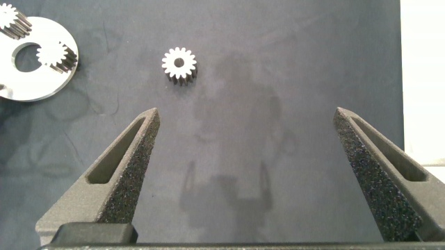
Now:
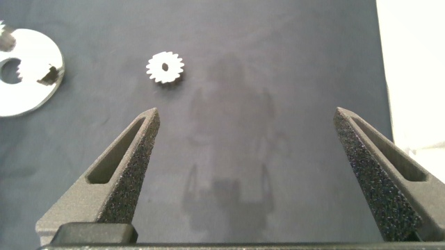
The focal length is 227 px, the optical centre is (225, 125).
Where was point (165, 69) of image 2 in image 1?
[179, 64]
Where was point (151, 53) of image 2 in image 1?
[165, 47]
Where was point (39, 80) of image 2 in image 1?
[54, 67]
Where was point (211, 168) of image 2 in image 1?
[217, 167]
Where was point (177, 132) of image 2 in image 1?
[185, 129]
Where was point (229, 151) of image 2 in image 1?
[236, 151]
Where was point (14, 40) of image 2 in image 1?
[30, 24]
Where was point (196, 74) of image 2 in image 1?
[209, 72]
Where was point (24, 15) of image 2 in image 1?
[43, 0]
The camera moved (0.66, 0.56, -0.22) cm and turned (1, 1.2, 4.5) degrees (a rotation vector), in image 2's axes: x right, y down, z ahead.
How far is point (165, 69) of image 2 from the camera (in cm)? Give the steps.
In image 1: (179, 64)
Lens distortion: small
Without the rotation = (179, 64) rotated by (-1, -1.2, -4.5) degrees = (170, 72)
Disparity in x = 170 - 165 = 5 px, too small to triangulate
Depth ~ 34.7 cm
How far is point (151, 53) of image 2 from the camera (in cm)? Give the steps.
In image 1: (165, 47)
Lens distortion: small
Without the rotation = (165, 47) rotated by (-1, -1.2, -4.5) degrees = (154, 56)
Disparity in x = 154 - 151 = 3 px, too small to triangulate
Depth ~ 37.2 cm
